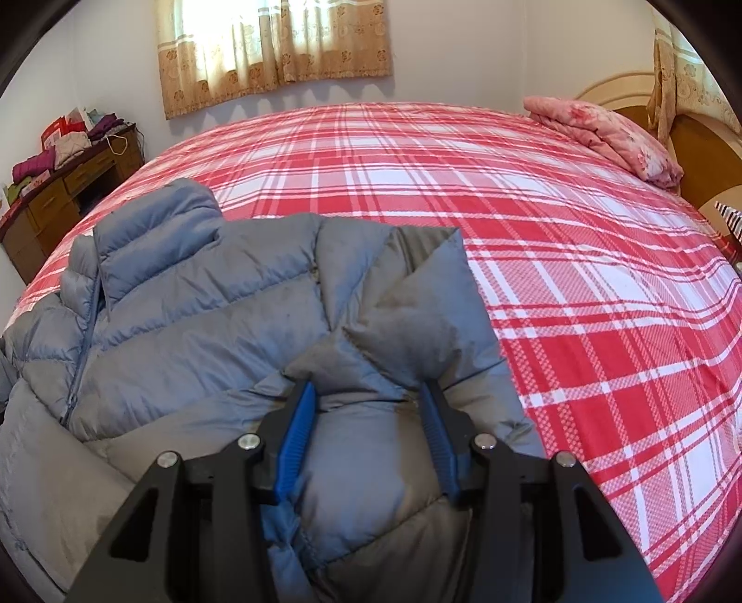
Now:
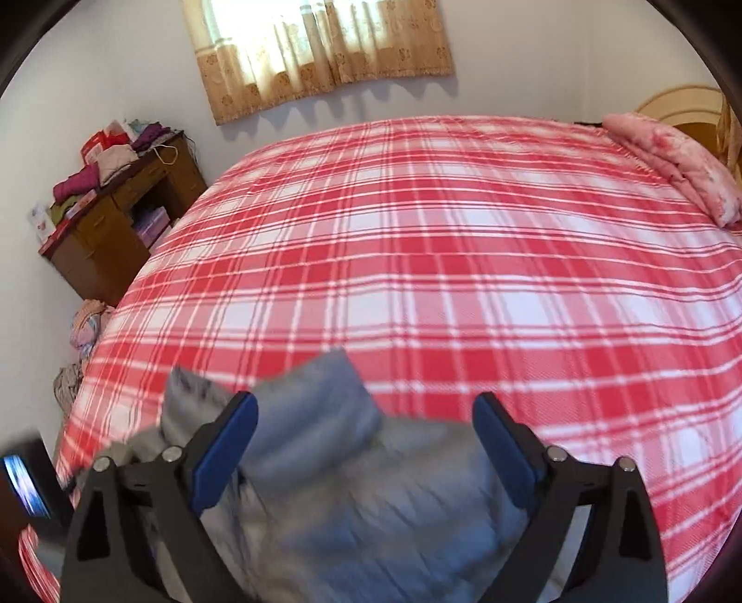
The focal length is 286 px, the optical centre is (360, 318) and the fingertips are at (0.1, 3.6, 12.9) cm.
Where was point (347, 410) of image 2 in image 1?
[194, 215]
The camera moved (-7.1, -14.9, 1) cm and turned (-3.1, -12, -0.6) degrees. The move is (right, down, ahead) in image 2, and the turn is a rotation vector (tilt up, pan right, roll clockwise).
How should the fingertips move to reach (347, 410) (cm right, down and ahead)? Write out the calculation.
Match in image 1: (194, 215)
Lens distortion: too large to triangulate
Depth by eye ≈ 18.5 cm
Right of the camera ≈ -0.9 cm
Down from the camera ≈ 6.2 cm
From the fingertips = (right, down, depth) - fingertips = (-0.9, 6.2, 18.5) - (0.1, 3.6, 12.9) = (-1.0, 2.6, 5.6) cm
If I closed now, would that point be between the fingertips? no
